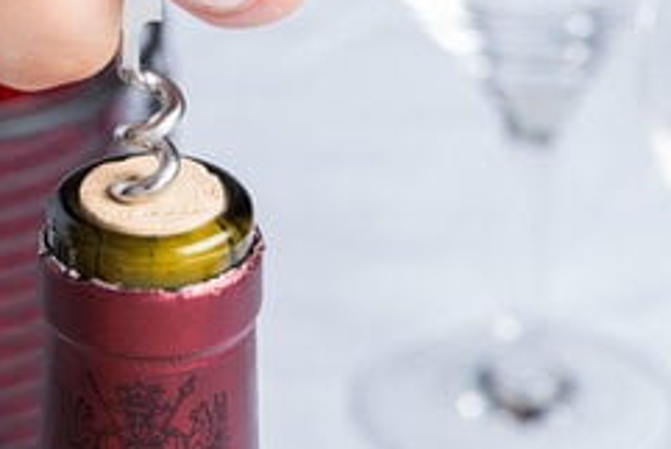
1. What is the Euclidean distance between the cork located at (x=154, y=207) and the wine glass located at (x=530, y=1)?
29.3 cm
2. Guess how far the cork located at (x=154, y=207) is from the lens.
60.4 cm
3. Of the wine glass located at (x=530, y=1) and the red foil capsule located at (x=151, y=444), is the latter farther from the camera? Reply YES or NO.
NO
4. What's the distance from my viewpoint to pixel (x=633, y=391)?
92.8 cm
